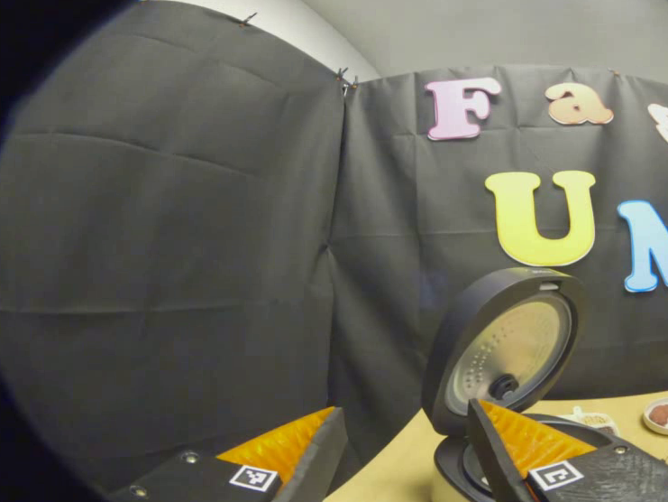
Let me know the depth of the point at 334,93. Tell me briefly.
About 113.1 cm.

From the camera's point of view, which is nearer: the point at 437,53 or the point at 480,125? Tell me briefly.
The point at 480,125, it seems.

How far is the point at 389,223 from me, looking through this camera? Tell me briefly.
Somewhere near 92.2 cm.

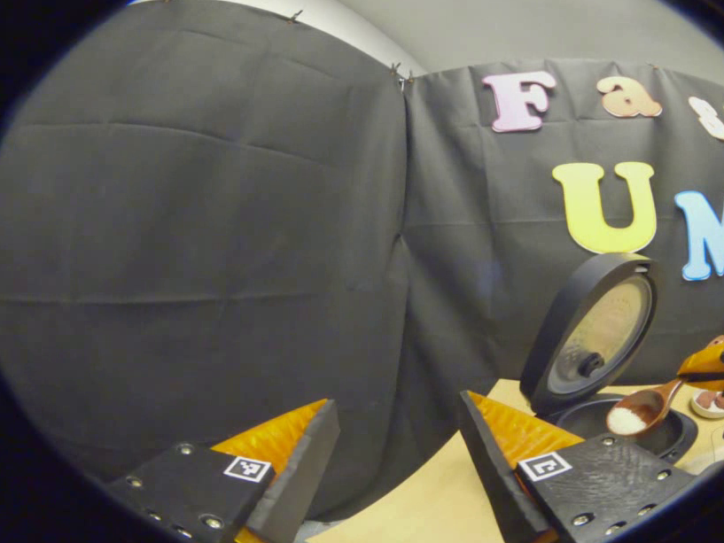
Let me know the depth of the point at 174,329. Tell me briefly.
About 46.6 cm.

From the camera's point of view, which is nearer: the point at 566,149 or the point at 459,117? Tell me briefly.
The point at 566,149, it seems.

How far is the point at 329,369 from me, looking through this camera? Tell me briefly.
Somewhere near 72.9 cm.

